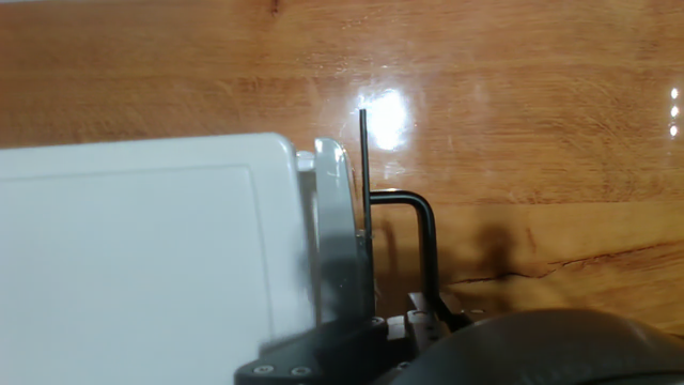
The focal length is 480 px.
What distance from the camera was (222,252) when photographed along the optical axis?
16.7 cm

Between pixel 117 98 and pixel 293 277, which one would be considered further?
pixel 117 98

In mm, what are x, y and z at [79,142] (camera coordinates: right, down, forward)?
(-205, -39, 370)

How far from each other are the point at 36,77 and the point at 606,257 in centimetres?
45.3

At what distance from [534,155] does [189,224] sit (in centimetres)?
28.0

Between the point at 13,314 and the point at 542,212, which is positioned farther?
the point at 542,212

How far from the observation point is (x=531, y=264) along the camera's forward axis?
1.201 ft

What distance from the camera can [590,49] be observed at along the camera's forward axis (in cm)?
36.1

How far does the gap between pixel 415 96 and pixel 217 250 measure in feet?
0.78

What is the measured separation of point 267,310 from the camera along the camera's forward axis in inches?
6.59

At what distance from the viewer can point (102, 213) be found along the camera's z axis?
0.546 feet

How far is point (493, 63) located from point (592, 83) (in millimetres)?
75

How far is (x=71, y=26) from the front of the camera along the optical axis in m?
0.37

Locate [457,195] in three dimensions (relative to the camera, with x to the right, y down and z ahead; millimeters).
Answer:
(83, 0, 366)

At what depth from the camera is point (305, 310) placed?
0.17m

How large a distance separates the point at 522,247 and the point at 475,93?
0.398 ft

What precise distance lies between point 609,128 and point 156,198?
0.33 meters

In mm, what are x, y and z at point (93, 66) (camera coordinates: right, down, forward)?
(-194, -97, 369)

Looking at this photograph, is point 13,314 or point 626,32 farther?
point 626,32

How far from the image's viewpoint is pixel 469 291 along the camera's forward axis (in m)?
0.37

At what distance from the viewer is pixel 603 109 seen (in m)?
0.36
